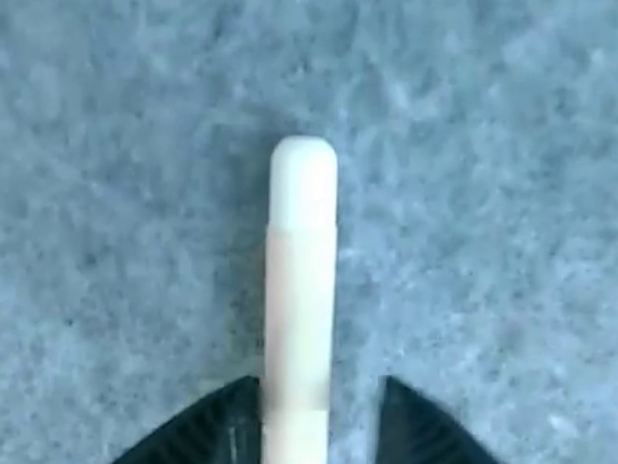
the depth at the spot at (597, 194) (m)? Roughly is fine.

Roughly 0.12 m.

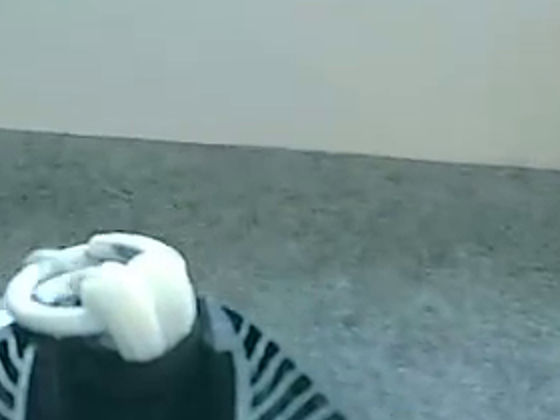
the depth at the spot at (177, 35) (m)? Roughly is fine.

Roughly 0.47 m.

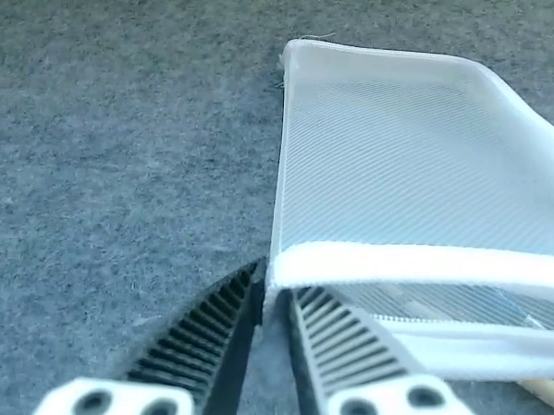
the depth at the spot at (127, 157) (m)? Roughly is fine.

Roughly 0.27 m.

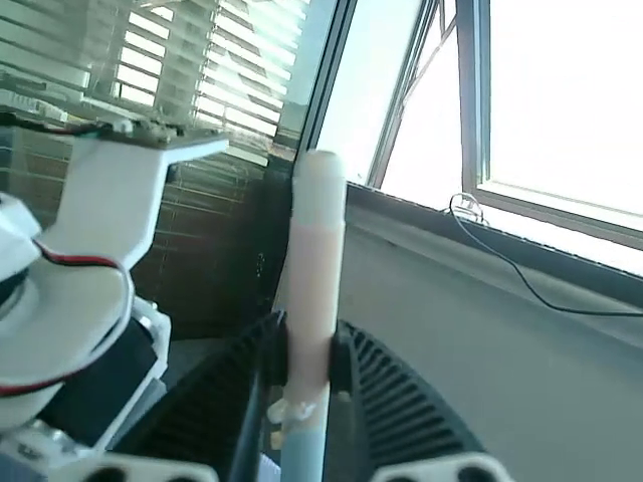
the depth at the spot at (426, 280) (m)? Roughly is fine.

Roughly 0.54 m.

